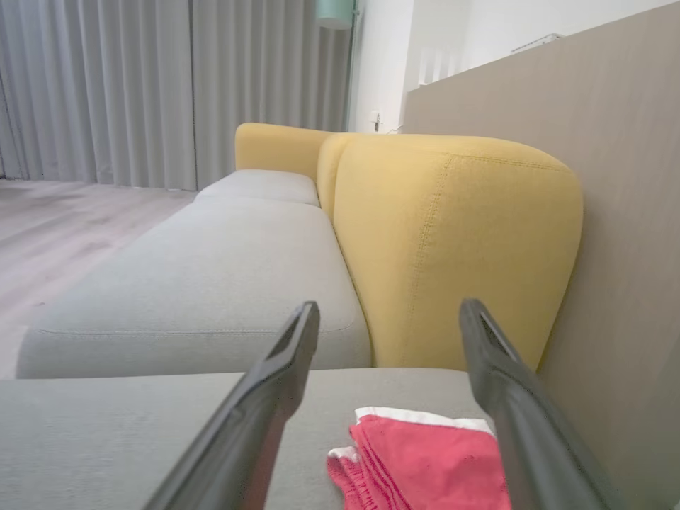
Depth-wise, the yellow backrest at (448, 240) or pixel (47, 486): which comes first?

pixel (47, 486)

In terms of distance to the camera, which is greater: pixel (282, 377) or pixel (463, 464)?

pixel (463, 464)

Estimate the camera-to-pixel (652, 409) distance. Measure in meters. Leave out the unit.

0.431

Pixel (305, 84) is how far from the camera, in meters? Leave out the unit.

3.497

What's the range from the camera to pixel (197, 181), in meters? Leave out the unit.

3.659

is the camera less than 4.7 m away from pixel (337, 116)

yes

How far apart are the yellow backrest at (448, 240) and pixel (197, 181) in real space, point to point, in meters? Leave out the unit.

3.571

